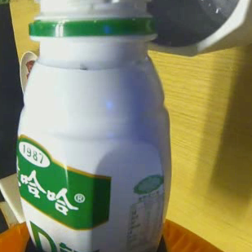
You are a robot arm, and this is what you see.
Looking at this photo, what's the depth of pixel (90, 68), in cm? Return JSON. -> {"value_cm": 7.0}
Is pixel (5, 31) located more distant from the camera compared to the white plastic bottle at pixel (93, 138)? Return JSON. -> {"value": true}
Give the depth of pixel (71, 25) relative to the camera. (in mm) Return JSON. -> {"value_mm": 64}
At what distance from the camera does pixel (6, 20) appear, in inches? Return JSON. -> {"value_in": 25.2}
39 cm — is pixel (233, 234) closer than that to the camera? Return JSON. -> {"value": true}
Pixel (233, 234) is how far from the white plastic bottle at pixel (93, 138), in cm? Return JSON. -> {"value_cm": 19.8}
